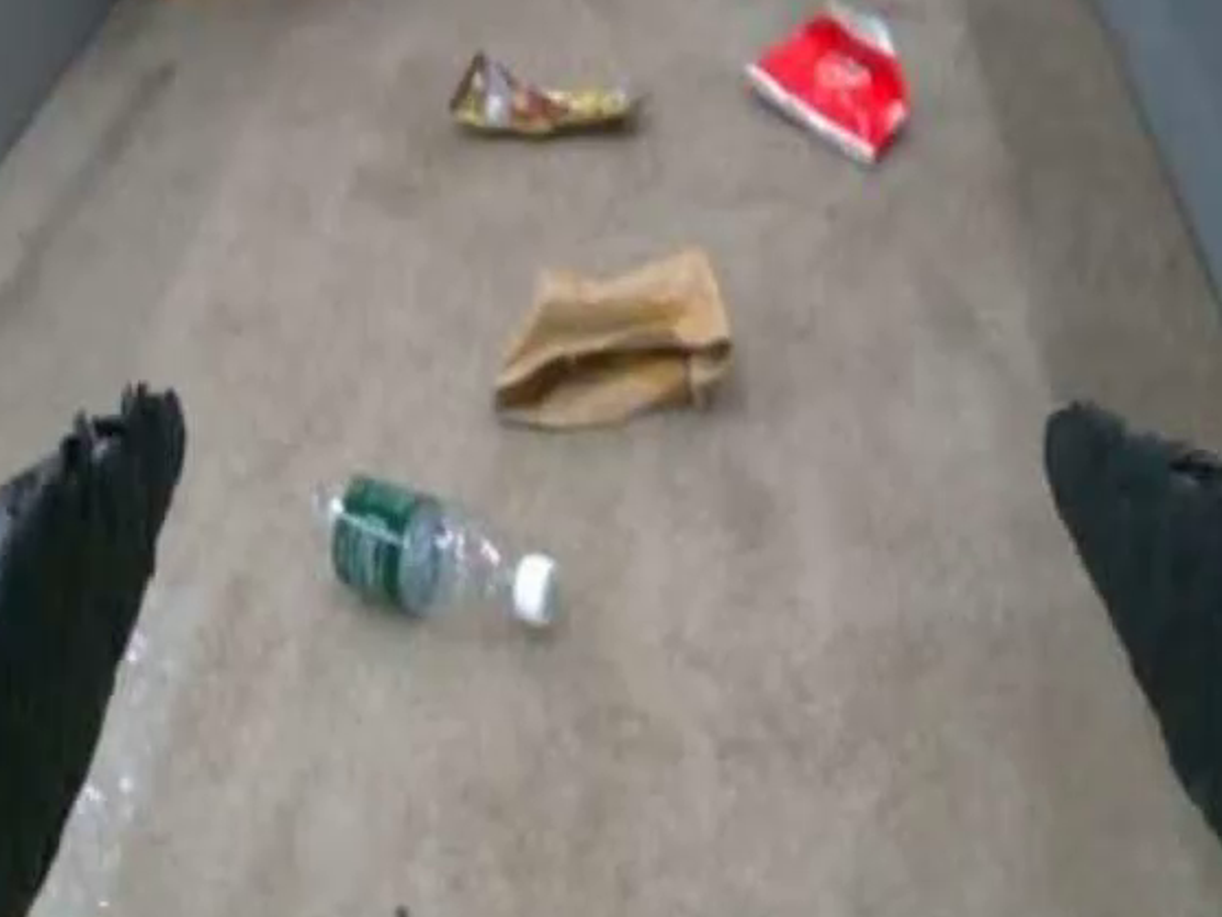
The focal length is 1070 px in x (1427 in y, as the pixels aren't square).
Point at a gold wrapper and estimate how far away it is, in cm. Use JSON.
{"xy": [540, 102], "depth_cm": 111.9}
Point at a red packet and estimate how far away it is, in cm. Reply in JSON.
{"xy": [834, 84], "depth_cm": 99.5}
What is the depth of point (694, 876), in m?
0.57
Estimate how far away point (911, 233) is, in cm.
88.3
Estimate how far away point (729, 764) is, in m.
0.61
